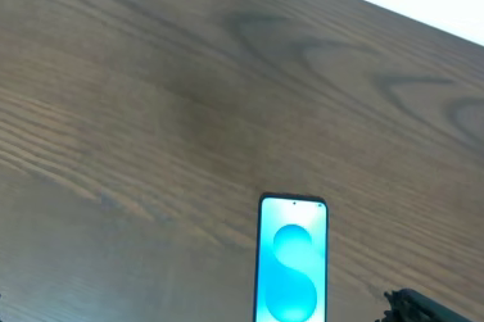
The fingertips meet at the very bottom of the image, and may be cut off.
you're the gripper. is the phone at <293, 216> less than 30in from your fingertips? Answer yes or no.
Yes.

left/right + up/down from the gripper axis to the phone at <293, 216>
4.5in to the right / 6.7in down.

